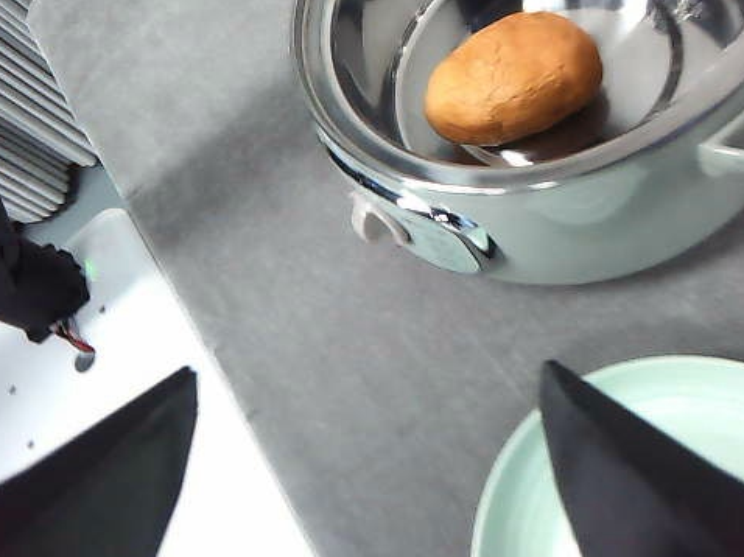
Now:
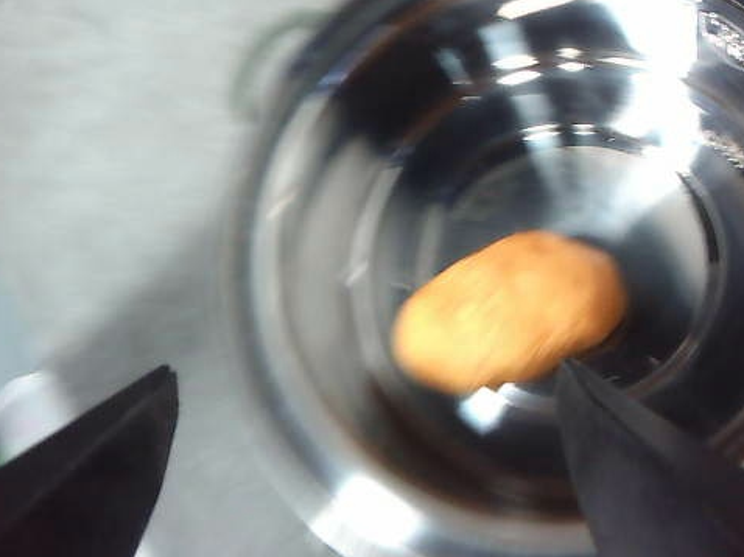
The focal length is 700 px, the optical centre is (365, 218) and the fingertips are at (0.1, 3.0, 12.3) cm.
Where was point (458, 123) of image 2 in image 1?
out of view
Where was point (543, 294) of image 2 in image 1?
[537, 45]
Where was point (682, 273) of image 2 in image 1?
[650, 74]
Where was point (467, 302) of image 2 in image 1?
[481, 55]
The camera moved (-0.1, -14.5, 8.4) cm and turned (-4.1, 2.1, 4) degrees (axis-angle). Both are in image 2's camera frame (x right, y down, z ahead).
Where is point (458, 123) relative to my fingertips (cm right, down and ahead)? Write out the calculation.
Same point in image 1: out of view, so can't triangulate
Depth ≈ 34.8 cm
Right of the camera = (x − centre x) × depth / focal length = (458 − 365) × 34.8 / 700 = 4.6 cm
Down from the camera = (y − centre y) × depth / focal length = (123 − 218) × 34.8 / 700 = -4.7 cm
From the fingertips = (right, down, depth) − fingertips = (4.6, -4.7, 34.8) − (0.1, 3.0, 12.3) = (4.5, -7.7, 22.5) cm
If I closed now, would that point be between the fingertips? no
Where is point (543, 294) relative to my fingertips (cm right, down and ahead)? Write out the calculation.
Same point in image 1: (537, 45)
Lens distortion: small
Corrected for the turn = (537, 45) rotated by (4.1, -2.1, -4) degrees = (499, -18)
Disparity in y = -18 − 294 = -312 px
Pixels from centre = -18 − 218 = -236 px
Depth = (focal length × move down − pixels from centre × move ahead) / disparity = (700 × (-14.5) − (-236) × 8.4) / (-312) = (-10150 − (-1982.4)) / (-312) = -8167.6 / (-312) = 26.2 cm
Right of the camera = (x − centre x) × depth / focal length = (543 − 365) × 26.2 / 700 = 6.7 cm
Down from the camera = (y − centre y) × depth / focal length = (294 − 218) × 26.2 / 700 = 2.8 cm
From the fingertips = (right, down, depth) − fingertips = (6.7, 2.8, 26.2) − (0.1, 3.0, 12.3) = (6.6, -0.2, 13.9) cm
If I closed now, would that point be between the fingertips? no
